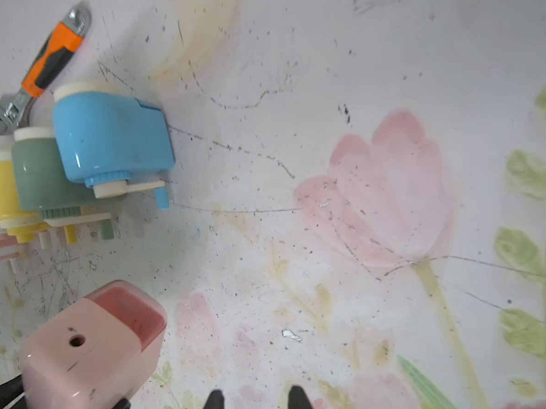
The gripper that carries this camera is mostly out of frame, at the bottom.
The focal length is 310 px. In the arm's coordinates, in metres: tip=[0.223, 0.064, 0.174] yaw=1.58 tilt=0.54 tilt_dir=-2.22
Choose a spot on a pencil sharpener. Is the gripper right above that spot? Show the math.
Pencil sharpener: pixel (83, 366)
Spot straight below the gripper: (343, 270)
Offset right in the image ≈ -0.124 m
Offset up in the image ≈ -0.037 m
Image right, in the arm's axes = (cos(yaw), sin(yaw)) = (cos(1.58), sin(1.58)) = (-0.009, 1.000)
Image up, in the arm's axes = (-sin(yaw), cos(yaw)) = (-1.000, -0.009)
Move = offset right × image right + offset up × image up = -0.124 × (-0.009, 1.000) + (-0.037) × (-1.000, -0.009) = (0.038, -0.124) m
New position = tip + move = (0.223, 0.064) + (0.038, -0.124) = (0.261, -0.060) m
Length of the move = √(0.038² + (-0.124)²) = 0.130 m
Lined up (within 0.02 m)? 0.130 ≥ 0.02, so no
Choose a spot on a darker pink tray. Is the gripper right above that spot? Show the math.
Darker pink tray: pixel (133, 316)
Spot straight below the gripper: (343, 270)
Offset right in the image ≈ -0.126 m
Offset up in the image ≈ -0.024 m
Image right, in the arm's axes = (cos(yaw), sin(yaw)) = (cos(1.58), sin(1.58)) = (-0.009, 1.000)
Image up, in the arm's axes = (-sin(yaw), cos(yaw)) = (-1.000, -0.009)
Move = offset right × image right + offset up × image up = -0.126 × (-0.009, 1.000) + (-0.024) × (-1.000, -0.009) = (0.025, -0.126) m
New position = tip + move = (0.223, 0.064) + (0.025, -0.126) = (0.248, -0.062) m
Length of the move = √(0.025² + (-0.126)²) = 0.128 m
Lined up (within 0.02 m)? 0.128 ≥ 0.02, so no
